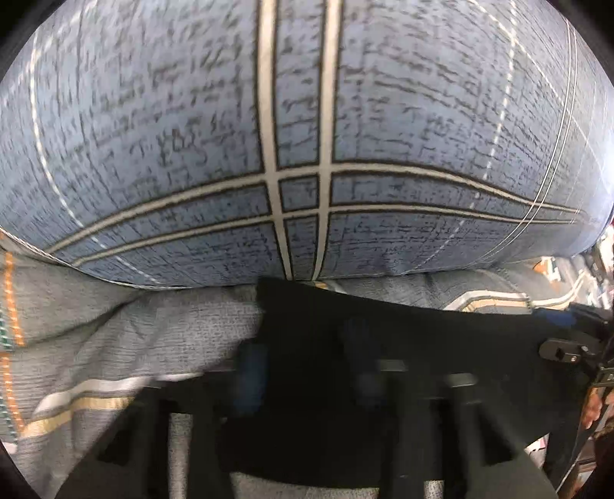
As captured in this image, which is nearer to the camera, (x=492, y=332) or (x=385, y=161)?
(x=385, y=161)

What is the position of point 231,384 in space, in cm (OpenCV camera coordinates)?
(-2.6, 4.4, 7.3)

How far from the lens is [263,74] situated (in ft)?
0.13

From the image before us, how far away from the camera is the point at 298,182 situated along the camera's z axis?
0.06 meters

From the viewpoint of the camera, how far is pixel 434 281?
131mm

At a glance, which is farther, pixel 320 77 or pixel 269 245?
pixel 269 245

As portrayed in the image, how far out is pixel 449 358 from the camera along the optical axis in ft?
0.34

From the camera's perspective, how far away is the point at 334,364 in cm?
9.8

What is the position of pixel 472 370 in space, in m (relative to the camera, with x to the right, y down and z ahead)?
(0.096, 0.063, 0.100)

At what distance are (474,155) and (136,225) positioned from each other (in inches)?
4.60

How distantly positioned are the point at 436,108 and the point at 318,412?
0.12 meters

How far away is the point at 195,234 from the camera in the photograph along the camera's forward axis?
0.07 m

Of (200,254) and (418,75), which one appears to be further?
(200,254)

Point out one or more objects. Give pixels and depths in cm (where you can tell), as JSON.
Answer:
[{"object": "big blue plaid pillow", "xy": [307, 134], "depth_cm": 5.3}, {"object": "black pants", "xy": [403, 338], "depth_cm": 10.7}, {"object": "grey patterned bedsheet", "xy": [134, 338]}]

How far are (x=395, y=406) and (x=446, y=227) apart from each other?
7.8 cm

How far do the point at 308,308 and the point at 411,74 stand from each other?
103mm

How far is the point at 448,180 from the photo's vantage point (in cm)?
7.0

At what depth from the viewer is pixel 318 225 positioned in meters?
0.08
